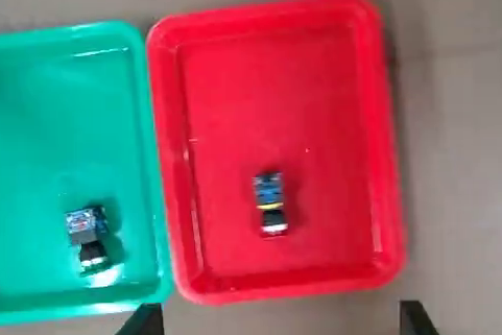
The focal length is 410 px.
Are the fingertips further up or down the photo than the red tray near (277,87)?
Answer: down
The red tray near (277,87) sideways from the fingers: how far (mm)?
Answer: left 28
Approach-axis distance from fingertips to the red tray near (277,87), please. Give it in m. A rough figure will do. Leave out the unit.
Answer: 0.34
